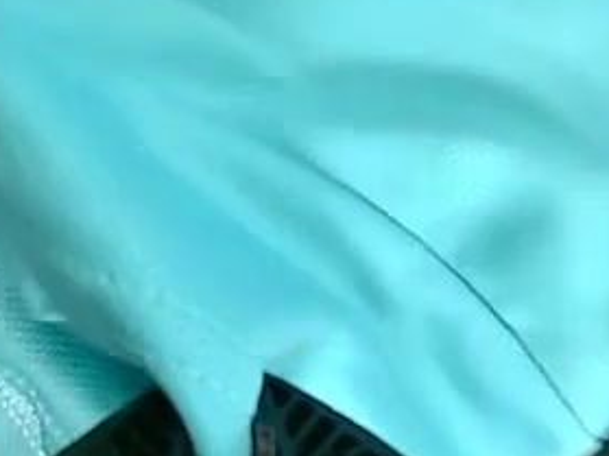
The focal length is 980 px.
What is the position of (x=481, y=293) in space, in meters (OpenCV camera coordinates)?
(0.032, 0.012, 0.175)

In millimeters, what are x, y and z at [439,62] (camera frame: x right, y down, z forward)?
(23, -28, 170)

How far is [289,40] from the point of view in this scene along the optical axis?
165mm

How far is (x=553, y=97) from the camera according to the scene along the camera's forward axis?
0.571 ft

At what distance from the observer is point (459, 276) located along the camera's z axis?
0.174 m

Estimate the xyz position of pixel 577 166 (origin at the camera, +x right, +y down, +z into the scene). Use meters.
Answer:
(0.049, -0.011, 0.176)

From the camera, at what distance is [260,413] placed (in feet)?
0.416

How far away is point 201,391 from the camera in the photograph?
0.416 ft

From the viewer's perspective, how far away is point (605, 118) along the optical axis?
17.6cm

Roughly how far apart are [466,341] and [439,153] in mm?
34

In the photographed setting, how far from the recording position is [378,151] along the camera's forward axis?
0.169 metres

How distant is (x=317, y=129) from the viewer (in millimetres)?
166

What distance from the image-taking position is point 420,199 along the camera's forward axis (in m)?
0.171

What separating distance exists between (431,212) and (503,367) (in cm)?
3.1

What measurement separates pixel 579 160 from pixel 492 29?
0.028 metres
